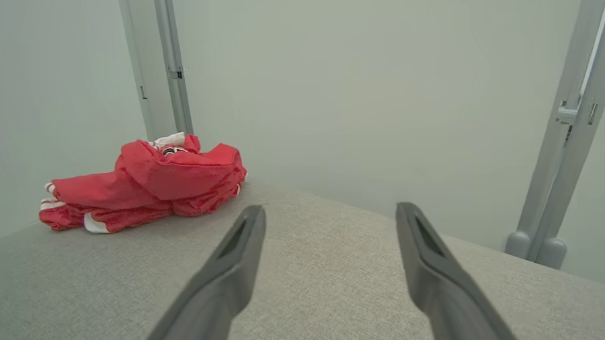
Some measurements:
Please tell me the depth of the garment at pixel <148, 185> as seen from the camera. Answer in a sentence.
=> The distance from the camera to the garment at pixel <148, 185> is 37.5 cm.
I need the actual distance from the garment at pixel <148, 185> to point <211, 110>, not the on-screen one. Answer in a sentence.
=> The direct distance between the garment at pixel <148, 185> and point <211, 110> works out to 58.7 cm.
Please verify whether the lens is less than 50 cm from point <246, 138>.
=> No.
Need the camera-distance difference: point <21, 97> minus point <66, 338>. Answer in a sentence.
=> The depth of point <21, 97> exceeds that of point <66, 338> by 38.8 cm.
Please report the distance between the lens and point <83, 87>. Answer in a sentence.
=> From the viewpoint of this photo, point <83, 87> is 75.6 cm away.
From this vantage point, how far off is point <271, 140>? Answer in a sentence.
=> The camera sees point <271, 140> at a depth of 84.0 cm.
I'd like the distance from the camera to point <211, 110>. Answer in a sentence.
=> Measured from the camera, point <211, 110> is 92.8 cm away.
